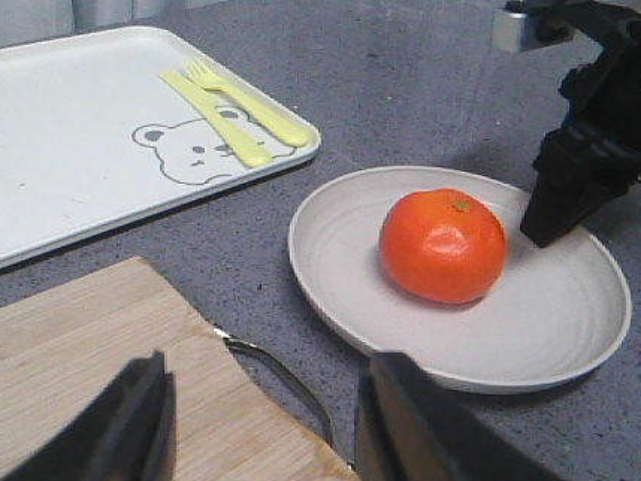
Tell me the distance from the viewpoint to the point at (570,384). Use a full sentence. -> Measured from the camera, the point at (570,384) is 41.0 cm away.
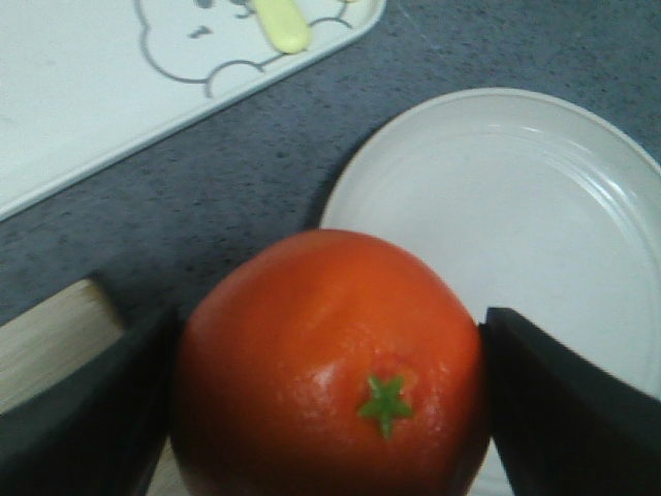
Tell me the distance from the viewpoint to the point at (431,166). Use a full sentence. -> Measured from the camera, the point at (431,166) is 25.1 cm away.
